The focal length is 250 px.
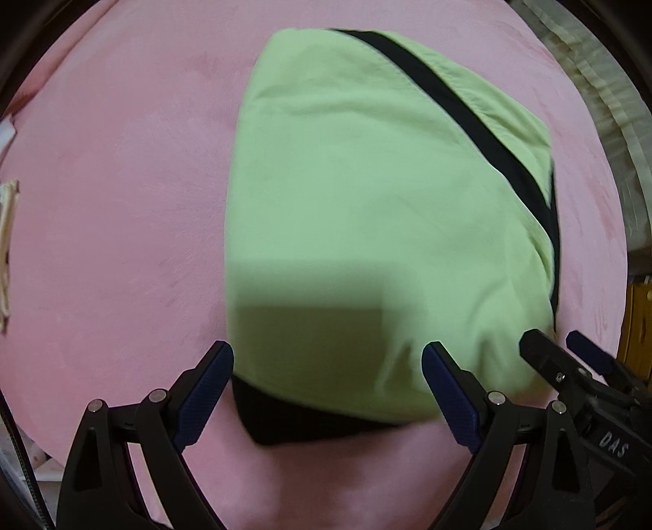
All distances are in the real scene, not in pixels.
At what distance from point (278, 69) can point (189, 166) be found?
10.7 cm

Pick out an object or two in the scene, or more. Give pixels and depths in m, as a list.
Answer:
- pink bed cover [122,204]: 0.154 m
- folded light-green garment [367,212]: 0.154 m

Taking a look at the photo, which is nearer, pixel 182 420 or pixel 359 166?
pixel 182 420

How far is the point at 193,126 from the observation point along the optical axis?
157 millimetres

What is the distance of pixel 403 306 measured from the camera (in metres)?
0.15

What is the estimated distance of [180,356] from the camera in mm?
152

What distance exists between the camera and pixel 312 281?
147mm

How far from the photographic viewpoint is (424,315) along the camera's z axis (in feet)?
0.50

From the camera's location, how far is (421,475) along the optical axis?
15.5 centimetres

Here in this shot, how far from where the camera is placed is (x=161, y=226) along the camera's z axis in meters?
0.15

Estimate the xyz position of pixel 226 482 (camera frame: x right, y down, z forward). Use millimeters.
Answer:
(-84, 170, 150)

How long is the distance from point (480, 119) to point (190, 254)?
0.26 meters

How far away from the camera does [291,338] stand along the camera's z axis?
14.5cm

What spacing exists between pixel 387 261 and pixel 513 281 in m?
0.11

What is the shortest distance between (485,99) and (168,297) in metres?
0.32

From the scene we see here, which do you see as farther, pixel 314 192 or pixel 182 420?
pixel 314 192

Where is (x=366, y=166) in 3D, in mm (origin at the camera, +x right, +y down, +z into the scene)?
(26, -75, 156)
